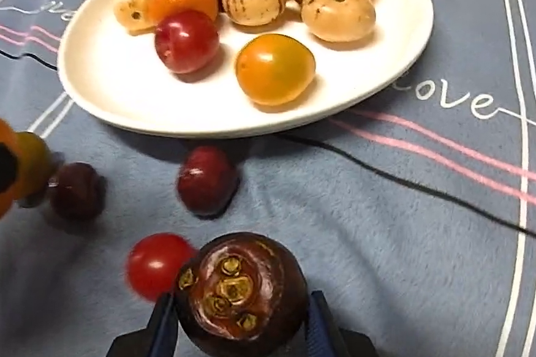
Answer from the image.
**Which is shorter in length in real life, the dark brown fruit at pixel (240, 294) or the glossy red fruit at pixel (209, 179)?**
The glossy red fruit.

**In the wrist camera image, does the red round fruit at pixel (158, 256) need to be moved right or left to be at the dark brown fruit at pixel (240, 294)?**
Right.

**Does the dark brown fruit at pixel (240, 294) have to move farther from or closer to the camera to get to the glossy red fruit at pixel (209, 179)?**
Farther.

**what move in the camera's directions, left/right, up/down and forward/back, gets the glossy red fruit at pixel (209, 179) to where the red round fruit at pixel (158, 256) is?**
Left 19 mm, then down 32 mm, then back 17 mm.

